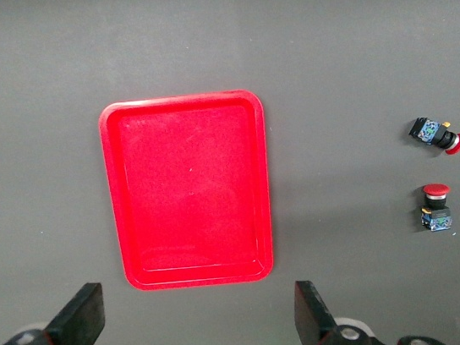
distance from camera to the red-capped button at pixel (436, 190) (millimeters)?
558

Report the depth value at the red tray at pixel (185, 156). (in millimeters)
562

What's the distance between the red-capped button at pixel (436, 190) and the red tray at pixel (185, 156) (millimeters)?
435

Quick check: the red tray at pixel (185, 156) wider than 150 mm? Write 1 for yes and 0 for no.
1

